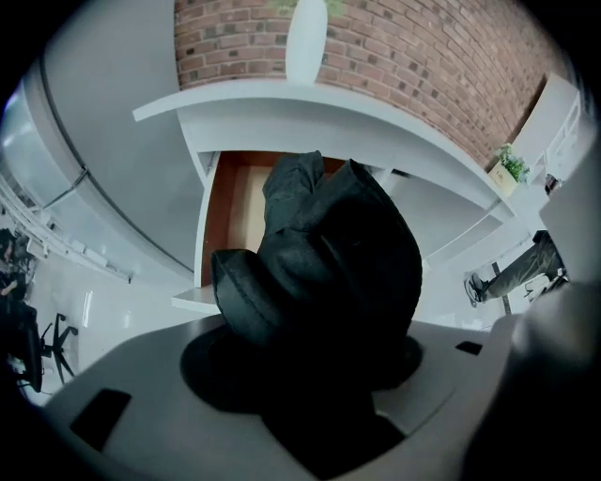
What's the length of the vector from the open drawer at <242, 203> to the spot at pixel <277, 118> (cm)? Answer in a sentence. The distance of the open drawer at <242, 203> from the spot at pixel <277, 118> is about 21 cm.
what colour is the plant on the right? the plant is green.
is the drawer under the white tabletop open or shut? open
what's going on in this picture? a fisheye view from a gripper shows a bulky black fabric-like object in front of a white piece of furniture by a brick wall, with people and an office chair off to the sides.
